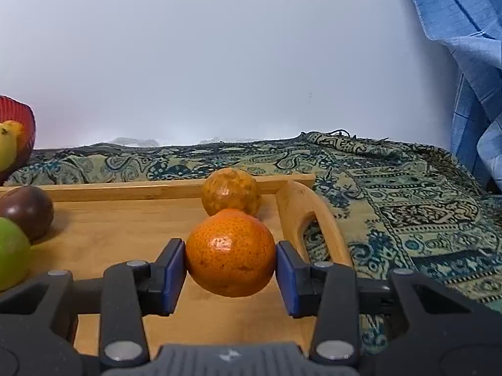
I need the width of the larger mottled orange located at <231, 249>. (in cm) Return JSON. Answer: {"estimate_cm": 3.3}
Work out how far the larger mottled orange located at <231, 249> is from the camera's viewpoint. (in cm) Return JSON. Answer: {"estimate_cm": 12.4}
